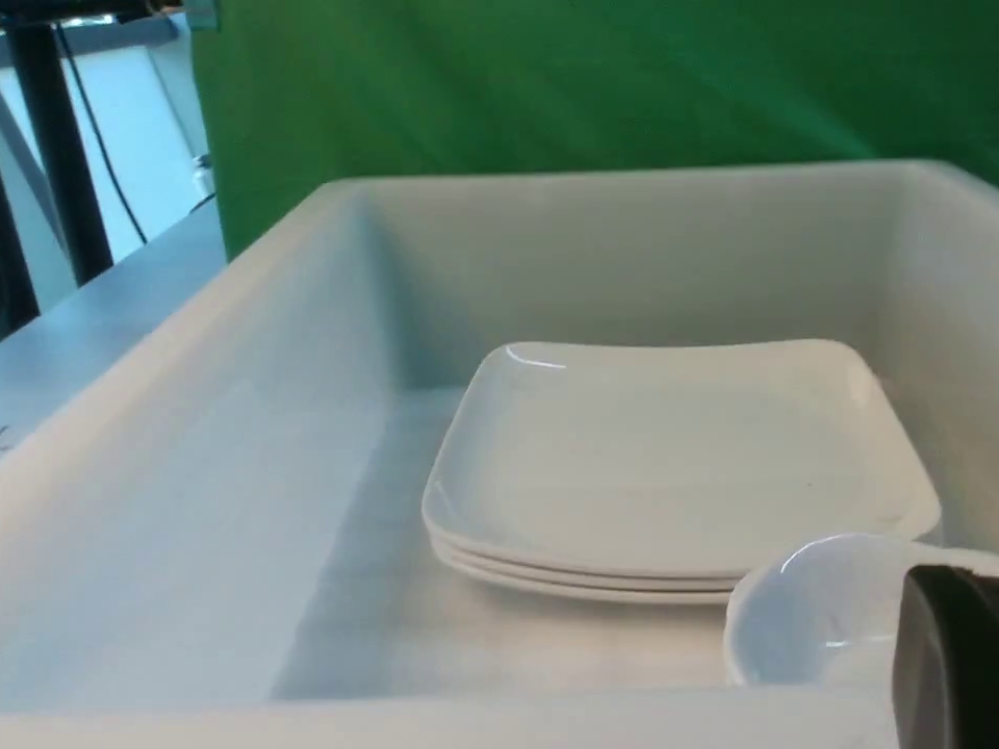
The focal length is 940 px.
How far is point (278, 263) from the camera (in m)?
0.458
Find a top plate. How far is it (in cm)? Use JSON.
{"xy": [643, 461], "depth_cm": 49.4}
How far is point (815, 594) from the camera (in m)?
0.337
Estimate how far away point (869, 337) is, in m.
0.638
